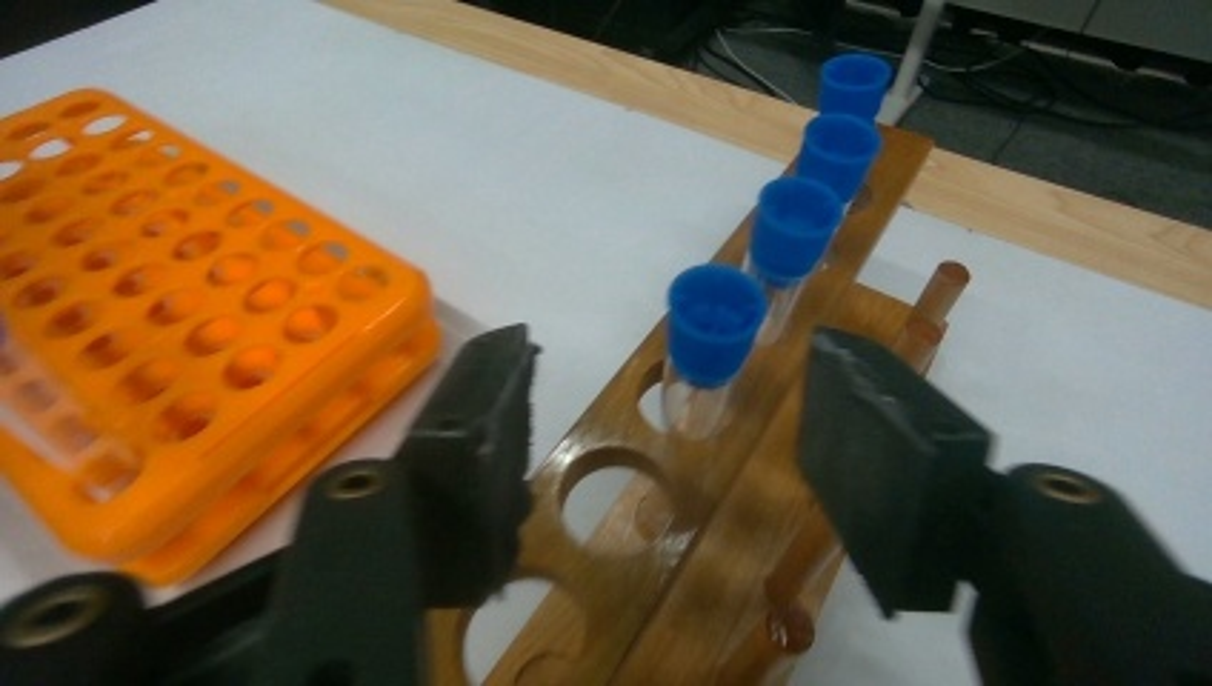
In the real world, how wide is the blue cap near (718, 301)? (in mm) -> 14
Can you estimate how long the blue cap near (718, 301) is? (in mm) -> 21
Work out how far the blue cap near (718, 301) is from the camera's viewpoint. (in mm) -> 105
